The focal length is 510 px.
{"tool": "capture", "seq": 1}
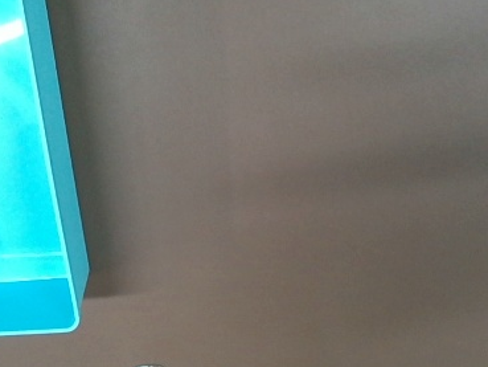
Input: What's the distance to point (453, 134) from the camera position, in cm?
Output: 54.2 centimeters from the camera.
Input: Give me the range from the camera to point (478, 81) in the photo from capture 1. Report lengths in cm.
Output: It's 53.0 centimeters away.
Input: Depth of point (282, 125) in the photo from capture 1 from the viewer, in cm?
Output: The depth is 52.5 centimeters.
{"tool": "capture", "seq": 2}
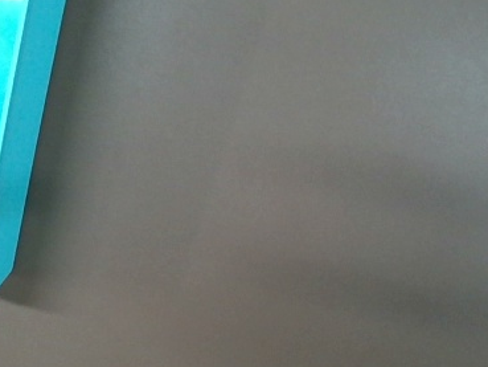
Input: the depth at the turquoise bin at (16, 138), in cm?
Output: The depth is 39.5 centimeters.
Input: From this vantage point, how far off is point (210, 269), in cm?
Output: 47.9 centimeters.
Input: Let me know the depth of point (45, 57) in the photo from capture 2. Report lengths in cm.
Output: Close to 41.5 centimeters.
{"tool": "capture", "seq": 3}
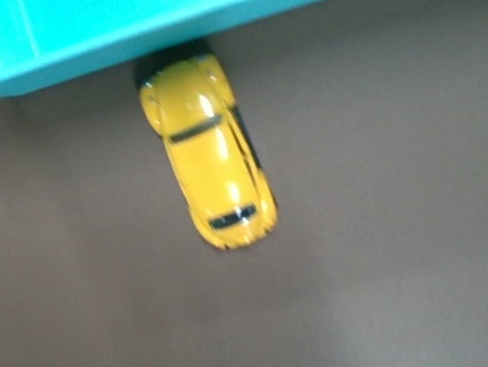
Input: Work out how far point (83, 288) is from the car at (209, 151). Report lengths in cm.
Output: It comes to 12.3 centimeters.
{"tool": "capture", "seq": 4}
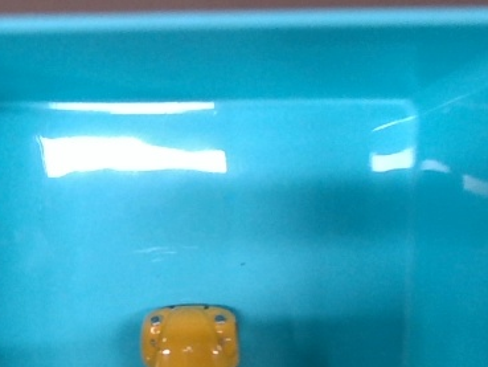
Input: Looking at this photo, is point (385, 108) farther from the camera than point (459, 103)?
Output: Yes.
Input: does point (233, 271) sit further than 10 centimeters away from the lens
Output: Yes.
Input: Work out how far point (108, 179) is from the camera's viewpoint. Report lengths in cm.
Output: 26.1 centimeters.
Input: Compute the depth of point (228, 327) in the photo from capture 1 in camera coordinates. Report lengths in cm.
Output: 58.3 centimeters.
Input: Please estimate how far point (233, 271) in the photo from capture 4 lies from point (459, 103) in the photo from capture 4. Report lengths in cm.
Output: Close to 12.9 centimeters.
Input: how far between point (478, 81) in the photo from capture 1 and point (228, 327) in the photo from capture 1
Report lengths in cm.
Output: Looks like 36.4 centimeters.
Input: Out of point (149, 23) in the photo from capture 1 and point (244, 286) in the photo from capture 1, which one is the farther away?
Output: It's point (244, 286) in the photo from capture 1.
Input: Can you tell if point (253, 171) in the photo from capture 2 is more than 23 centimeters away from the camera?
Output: Yes.
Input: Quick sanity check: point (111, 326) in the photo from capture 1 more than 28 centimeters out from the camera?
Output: Yes.
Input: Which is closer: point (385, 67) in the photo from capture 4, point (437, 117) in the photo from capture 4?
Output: Point (385, 67) in the photo from capture 4 is nearer.
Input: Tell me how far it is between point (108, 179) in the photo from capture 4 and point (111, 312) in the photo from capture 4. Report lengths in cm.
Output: About 7.0 centimeters apart.
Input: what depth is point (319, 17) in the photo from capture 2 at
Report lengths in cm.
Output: Maybe 43.8 centimeters.
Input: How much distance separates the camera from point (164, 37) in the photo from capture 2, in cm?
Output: Approximately 43.8 centimeters.
